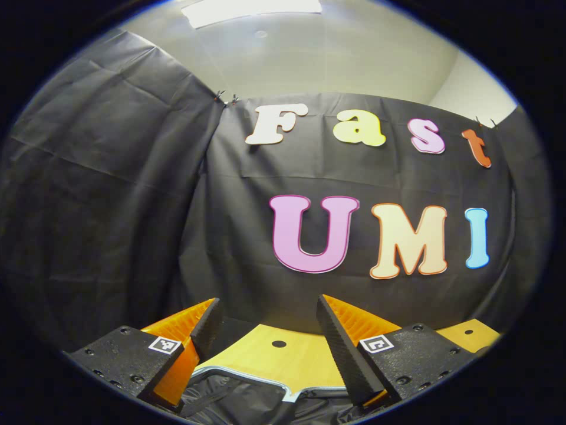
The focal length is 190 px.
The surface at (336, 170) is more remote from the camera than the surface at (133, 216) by 192 millimeters.
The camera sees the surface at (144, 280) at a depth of 538 millimeters.
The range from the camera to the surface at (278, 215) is 683 millimeters.
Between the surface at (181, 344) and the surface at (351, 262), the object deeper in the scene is the surface at (351, 262).
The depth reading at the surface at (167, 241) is 664 millimeters.
